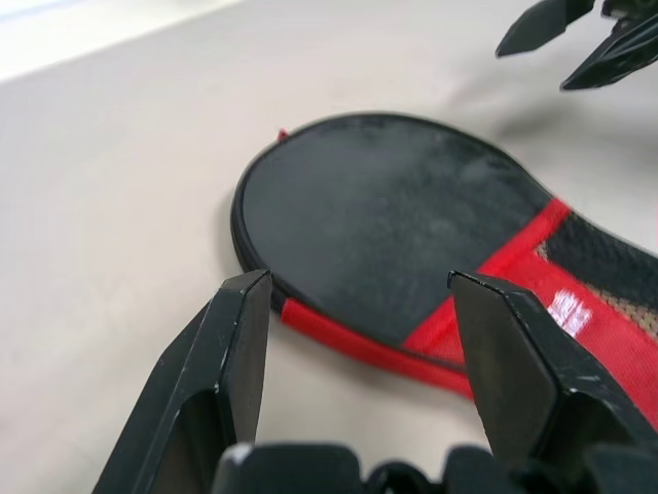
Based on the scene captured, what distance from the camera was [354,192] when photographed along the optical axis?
0.241m

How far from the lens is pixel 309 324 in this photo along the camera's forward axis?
6.94 inches

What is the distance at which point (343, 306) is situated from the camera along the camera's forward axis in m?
0.184

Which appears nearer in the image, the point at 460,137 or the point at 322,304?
the point at 322,304

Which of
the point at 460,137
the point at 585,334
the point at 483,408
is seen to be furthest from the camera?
the point at 460,137

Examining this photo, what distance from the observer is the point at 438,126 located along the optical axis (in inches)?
11.45

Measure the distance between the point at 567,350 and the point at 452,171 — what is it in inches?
8.13

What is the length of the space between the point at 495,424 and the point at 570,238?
17.5cm

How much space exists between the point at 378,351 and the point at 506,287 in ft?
0.291

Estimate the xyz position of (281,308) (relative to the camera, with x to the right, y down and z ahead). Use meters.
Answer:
(-0.022, 0.027, 0.186)

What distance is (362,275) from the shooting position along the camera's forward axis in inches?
7.82

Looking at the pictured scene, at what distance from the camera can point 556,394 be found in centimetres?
6.1

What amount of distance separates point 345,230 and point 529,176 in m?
0.129

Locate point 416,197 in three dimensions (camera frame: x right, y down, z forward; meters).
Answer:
(0.052, -0.031, 0.241)

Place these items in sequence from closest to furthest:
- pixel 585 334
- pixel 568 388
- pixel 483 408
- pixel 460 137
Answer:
1. pixel 568 388
2. pixel 483 408
3. pixel 585 334
4. pixel 460 137

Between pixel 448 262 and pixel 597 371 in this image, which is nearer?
pixel 597 371

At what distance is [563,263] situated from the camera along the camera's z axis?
206mm

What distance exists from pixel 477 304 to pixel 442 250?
12.7 centimetres

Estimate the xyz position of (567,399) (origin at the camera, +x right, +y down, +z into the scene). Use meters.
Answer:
(0.036, 0.023, 0.061)

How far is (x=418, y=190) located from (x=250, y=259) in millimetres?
110

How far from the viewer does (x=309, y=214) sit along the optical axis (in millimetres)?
226

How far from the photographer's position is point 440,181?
0.251m

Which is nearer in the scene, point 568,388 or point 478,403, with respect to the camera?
point 568,388
